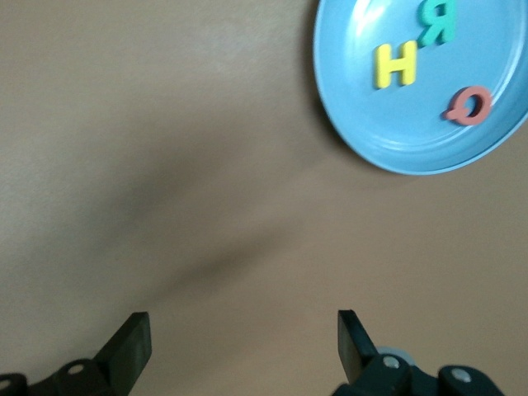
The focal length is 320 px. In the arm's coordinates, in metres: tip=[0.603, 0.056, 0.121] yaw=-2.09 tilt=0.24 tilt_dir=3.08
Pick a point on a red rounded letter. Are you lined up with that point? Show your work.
Red rounded letter: pixel (470, 104)
Going straight down, the gripper lands at: (236, 221)
Error right in the image ≈ 0.201 m
Error up in the image ≈ 0.098 m
Image right, in the arm's axes = (cos(yaw), sin(yaw)) = (cos(-2.09), sin(-2.09)) = (-0.496, -0.868)
Image up, in the arm's axes = (-sin(yaw), cos(yaw)) = (0.868, -0.496)
Move = error right × image right + error up × image up = 0.201 × (-0.496, -0.868) + 0.098 × (0.868, -0.496) = (-0.015, -0.223) m
Goal = tip + move = (0.603, 0.056) + (-0.015, -0.223) = (0.588, -0.167) m
Distance to move = √((-0.015)² + (-0.223)²) = 0.224 m
Lined up (within 0.02 m)? 0.224 ≥ 0.02, so no
